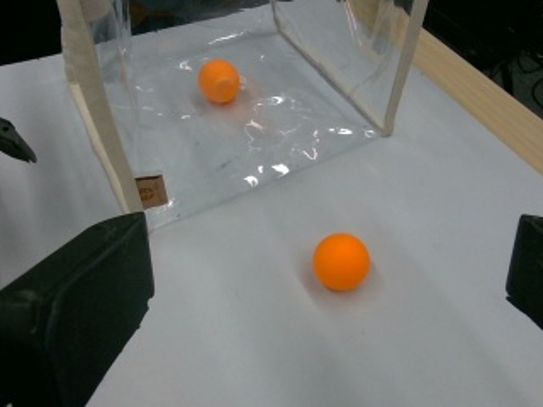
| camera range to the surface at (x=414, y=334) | 24.8 centimetres |
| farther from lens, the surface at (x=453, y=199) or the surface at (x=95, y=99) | the surface at (x=453, y=199) |
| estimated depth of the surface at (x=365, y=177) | 32.6 centimetres |
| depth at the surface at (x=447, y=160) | 33.8 centimetres |
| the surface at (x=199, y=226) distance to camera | 29.6 centimetres |
